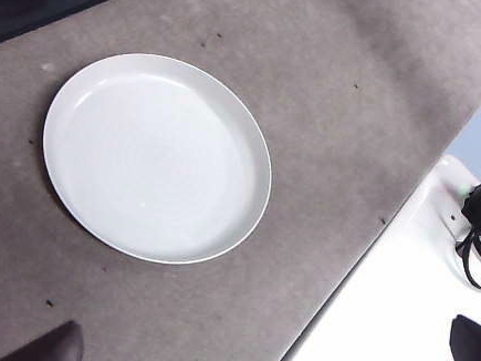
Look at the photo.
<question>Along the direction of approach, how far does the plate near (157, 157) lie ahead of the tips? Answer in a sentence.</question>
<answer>In the gripper's forward direction, the gap from the tips to the plate near (157, 157) measures 304 millimeters.</answer>
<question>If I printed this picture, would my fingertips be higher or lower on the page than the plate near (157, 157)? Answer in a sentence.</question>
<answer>In the picture, the fingertips appear lower than the plate near (157, 157).</answer>
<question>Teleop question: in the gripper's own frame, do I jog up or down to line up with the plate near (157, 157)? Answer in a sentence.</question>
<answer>To aim directly at the plate near (157, 157), the end effector must shift, in its own frame, down.</answer>
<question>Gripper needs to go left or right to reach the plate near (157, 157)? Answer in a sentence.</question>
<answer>To bring the tool in line with the plate near (157, 157), nudge it left.</answer>
